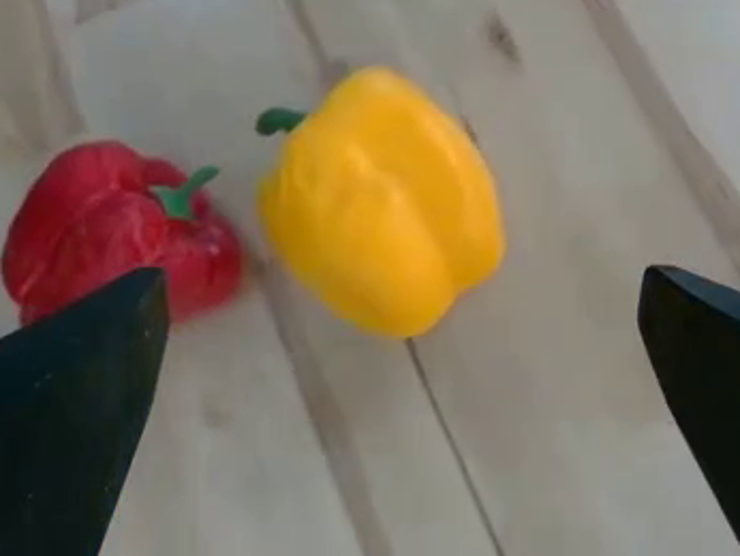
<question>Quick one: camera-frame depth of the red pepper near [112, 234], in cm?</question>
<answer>22.0 cm</answer>
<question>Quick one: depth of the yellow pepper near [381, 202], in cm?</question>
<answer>20.4 cm</answer>
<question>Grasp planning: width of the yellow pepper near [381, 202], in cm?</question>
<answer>7.0 cm</answer>
